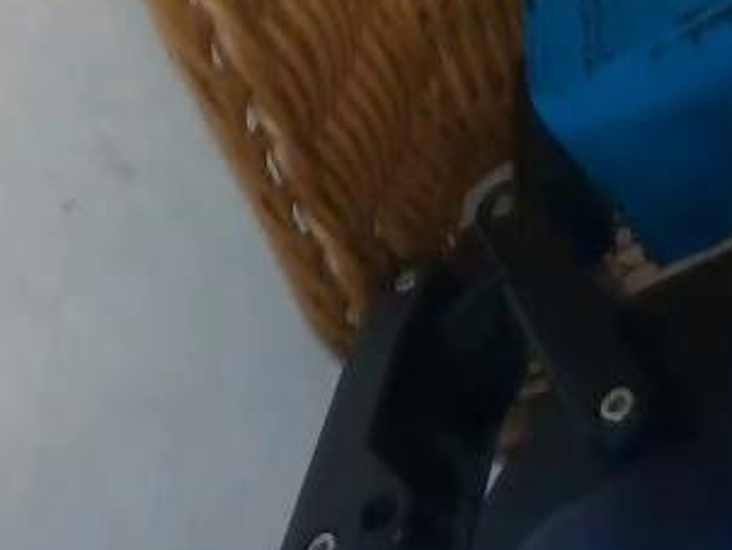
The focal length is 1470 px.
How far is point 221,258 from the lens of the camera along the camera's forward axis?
350 mm

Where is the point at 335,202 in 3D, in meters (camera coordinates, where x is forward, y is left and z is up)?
(0.272, 0.006, 0.013)

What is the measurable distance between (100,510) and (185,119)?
12.5cm

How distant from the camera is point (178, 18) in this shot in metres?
0.241

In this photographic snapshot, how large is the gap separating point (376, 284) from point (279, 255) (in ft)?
0.067

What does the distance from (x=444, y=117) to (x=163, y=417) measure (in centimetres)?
12.2

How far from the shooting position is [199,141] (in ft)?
1.082

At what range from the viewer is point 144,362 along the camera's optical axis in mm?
369

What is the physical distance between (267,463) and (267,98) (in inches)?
6.33

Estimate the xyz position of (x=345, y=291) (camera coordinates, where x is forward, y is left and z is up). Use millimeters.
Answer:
(277, 4, -3)

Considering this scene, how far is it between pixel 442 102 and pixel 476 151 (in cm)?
1.4

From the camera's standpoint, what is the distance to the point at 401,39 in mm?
292

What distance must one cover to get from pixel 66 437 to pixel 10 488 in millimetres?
23

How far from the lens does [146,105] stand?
12.74 inches

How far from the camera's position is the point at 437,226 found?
0.303m

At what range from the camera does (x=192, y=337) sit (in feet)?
1.196

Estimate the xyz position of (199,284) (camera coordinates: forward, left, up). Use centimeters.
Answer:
(35.5, 3.9, -0.2)

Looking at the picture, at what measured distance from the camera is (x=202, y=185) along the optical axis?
33.7 centimetres
